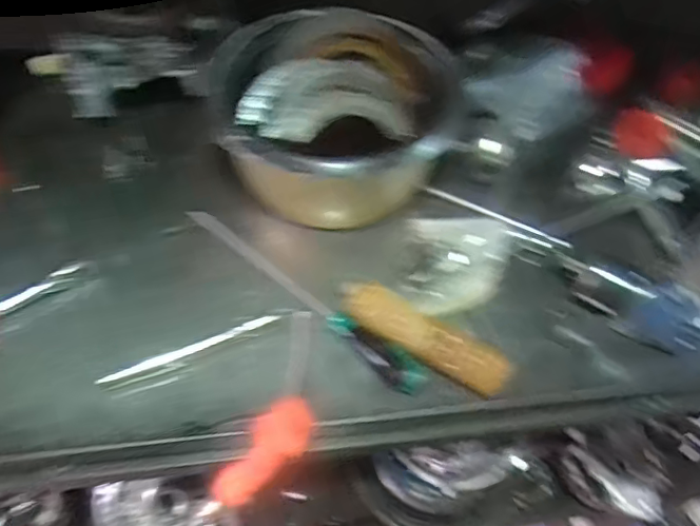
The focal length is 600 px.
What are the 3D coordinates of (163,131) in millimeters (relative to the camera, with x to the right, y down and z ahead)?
(-263, -187, 851)

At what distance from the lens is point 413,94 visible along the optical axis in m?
0.750

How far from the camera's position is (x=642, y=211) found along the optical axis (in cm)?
76.9

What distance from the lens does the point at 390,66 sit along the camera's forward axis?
76.0 centimetres

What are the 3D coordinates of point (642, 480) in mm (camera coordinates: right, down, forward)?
(395, 293, 823)

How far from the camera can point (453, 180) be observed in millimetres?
801

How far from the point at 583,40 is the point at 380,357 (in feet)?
2.317

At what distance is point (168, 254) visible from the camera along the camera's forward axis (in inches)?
30.22

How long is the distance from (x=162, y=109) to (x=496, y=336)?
1.789ft

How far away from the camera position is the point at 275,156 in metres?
0.646

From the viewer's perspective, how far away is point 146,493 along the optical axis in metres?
0.855

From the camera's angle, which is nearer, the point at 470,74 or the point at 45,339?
the point at 45,339

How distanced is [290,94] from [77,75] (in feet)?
0.944

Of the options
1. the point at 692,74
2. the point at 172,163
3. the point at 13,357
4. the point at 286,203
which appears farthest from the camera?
the point at 692,74

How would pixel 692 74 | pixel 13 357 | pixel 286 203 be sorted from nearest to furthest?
pixel 13 357 < pixel 286 203 < pixel 692 74

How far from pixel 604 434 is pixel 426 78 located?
1.734 feet

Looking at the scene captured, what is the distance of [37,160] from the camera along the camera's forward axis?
2.569ft

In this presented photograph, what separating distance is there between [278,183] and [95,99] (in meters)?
0.286

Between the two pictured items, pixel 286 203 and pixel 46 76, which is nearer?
pixel 286 203

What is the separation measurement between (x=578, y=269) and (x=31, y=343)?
588 millimetres

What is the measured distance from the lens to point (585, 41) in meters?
1.003

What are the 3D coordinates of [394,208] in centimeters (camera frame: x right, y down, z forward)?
(5.6, -6.9, 75.7)

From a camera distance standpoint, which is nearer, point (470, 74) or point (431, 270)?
point (431, 270)
